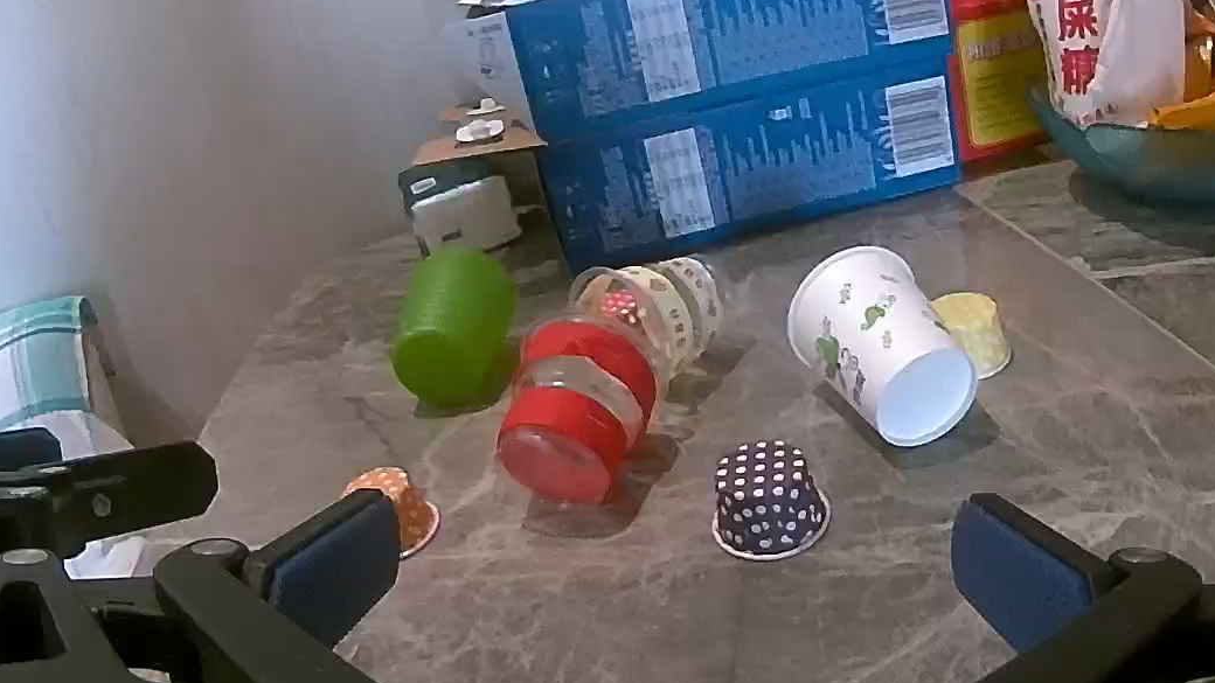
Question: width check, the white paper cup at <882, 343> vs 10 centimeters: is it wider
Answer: No

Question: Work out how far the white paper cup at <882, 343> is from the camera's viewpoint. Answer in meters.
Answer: Roughly 0.360 meters

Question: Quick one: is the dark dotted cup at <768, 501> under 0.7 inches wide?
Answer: No

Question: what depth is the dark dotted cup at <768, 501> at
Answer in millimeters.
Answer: Roughly 327 millimeters

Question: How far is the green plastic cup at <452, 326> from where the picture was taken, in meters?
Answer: Roughly 0.485 meters

